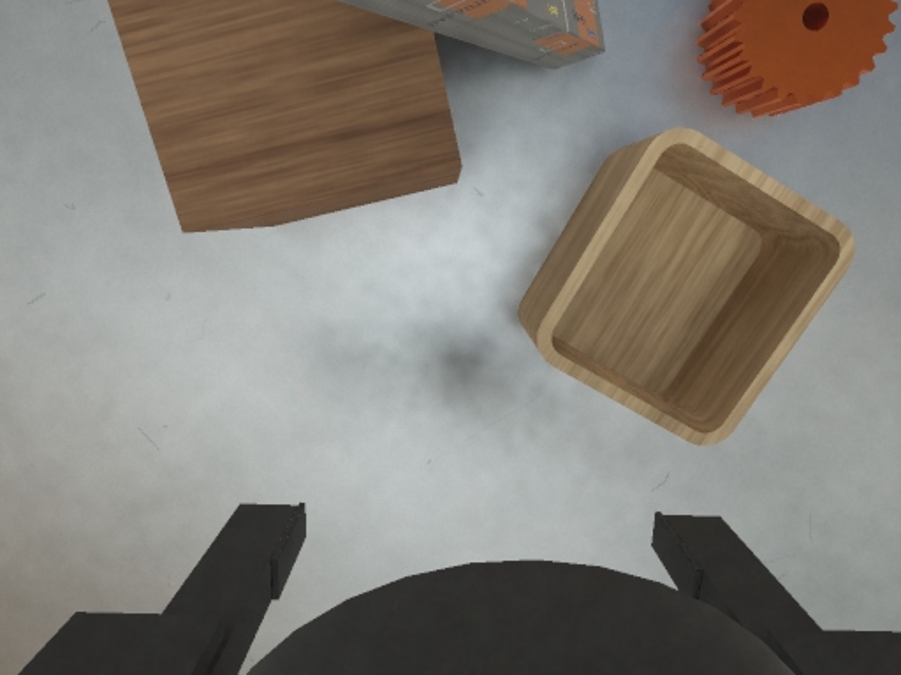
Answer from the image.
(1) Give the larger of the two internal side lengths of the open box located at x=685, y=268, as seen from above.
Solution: 2.4 in
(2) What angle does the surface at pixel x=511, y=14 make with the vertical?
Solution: 0 degrees
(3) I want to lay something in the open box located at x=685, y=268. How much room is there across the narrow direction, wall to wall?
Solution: 2.1 in
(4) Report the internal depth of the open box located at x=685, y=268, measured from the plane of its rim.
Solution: 1.5 in
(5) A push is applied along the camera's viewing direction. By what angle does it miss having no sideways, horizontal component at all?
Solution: 12 degrees
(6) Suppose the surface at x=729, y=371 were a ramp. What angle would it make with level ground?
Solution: 90 degrees
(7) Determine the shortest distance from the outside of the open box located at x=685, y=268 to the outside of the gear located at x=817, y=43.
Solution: 0.9 in
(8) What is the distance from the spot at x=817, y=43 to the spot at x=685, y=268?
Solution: 2.7 in
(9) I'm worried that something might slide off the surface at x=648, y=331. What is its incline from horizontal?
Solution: 0 degrees
